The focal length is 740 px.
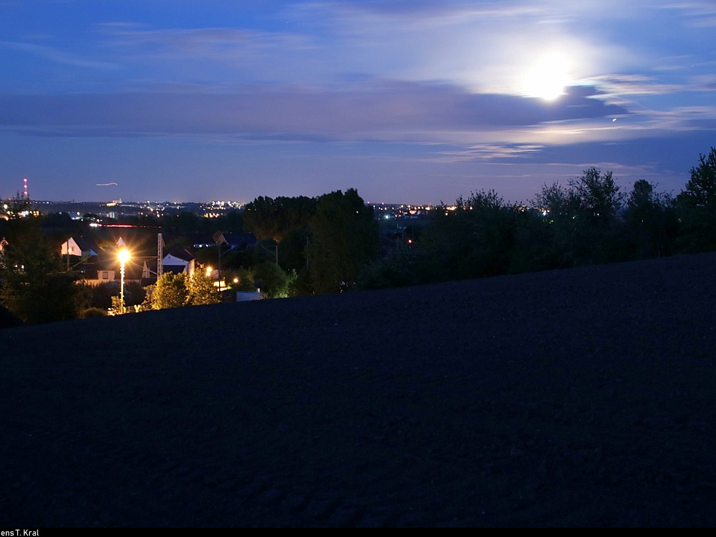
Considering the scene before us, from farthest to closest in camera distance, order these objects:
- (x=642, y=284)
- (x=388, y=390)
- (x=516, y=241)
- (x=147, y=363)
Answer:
(x=516, y=241) > (x=642, y=284) > (x=147, y=363) > (x=388, y=390)

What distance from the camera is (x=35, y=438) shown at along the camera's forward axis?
29.8ft

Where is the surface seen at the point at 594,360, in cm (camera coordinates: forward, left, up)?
(1101, -355, -138)

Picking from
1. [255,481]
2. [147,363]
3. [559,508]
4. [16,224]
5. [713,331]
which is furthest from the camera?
[16,224]

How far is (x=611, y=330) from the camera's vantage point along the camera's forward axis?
1322cm

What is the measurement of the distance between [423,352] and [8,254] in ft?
118

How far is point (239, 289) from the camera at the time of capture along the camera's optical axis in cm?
6168

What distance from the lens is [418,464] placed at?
6.92 meters

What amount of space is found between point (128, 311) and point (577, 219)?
81.5 ft

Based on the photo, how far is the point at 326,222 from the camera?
168 ft

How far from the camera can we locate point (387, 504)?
600 centimetres

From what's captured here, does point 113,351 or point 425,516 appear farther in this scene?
point 113,351

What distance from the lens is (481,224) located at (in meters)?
37.9

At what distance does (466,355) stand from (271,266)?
51.0 m

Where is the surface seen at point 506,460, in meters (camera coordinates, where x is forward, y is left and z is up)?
(6.82, -1.38, -1.78)

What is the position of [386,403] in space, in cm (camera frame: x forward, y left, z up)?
(947, -36, -173)

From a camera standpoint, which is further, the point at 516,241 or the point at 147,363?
the point at 516,241

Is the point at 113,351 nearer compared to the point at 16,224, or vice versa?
the point at 113,351

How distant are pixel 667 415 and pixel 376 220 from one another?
4799 centimetres

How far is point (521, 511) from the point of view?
5592 mm

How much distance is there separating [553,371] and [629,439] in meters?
3.44

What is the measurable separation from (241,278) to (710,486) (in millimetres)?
59279

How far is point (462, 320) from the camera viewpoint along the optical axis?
16.2 metres
